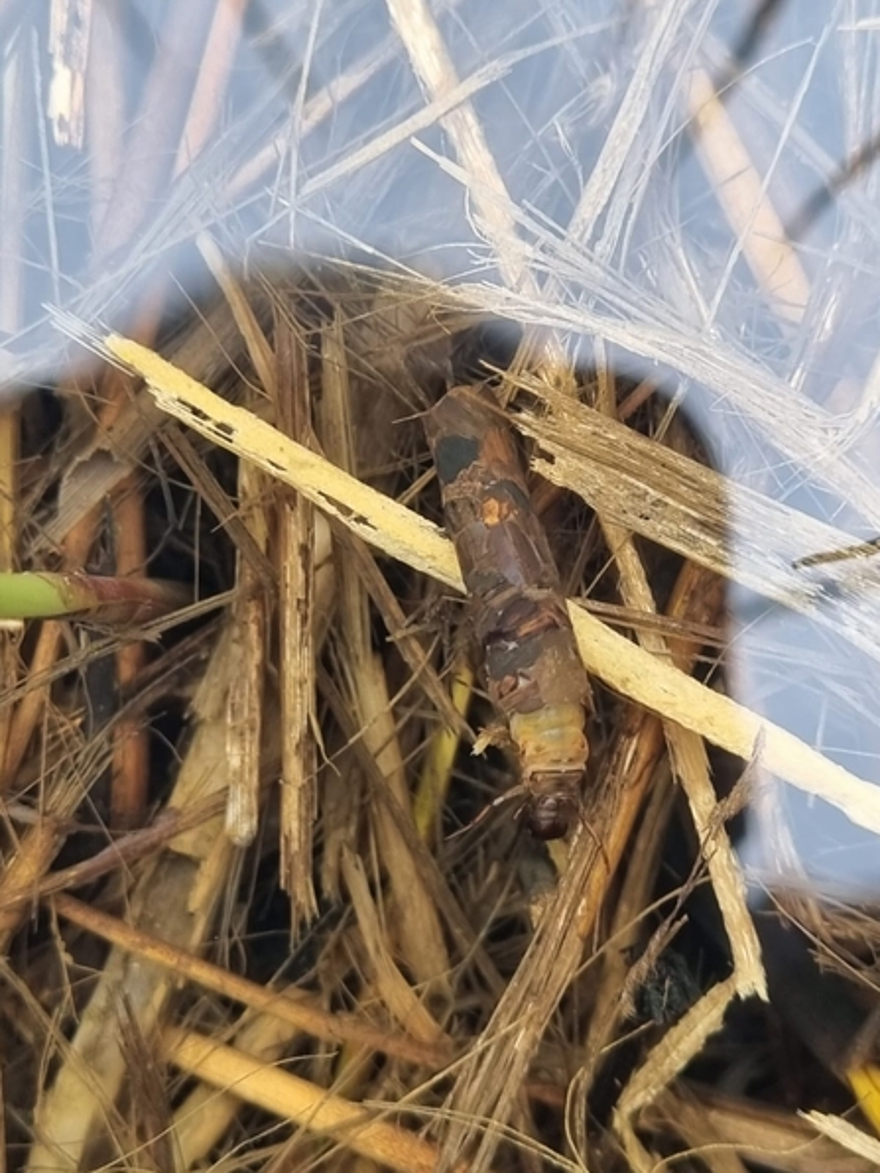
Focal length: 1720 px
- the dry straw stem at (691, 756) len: 5.0 cm
